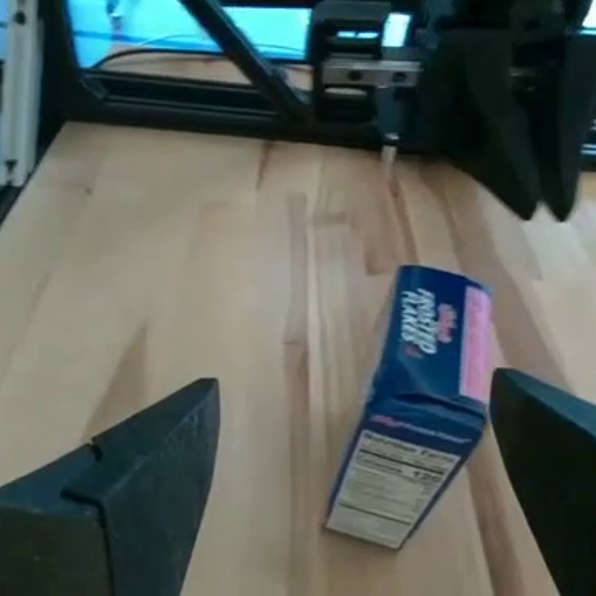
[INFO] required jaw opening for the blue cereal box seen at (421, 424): 1.6 in.
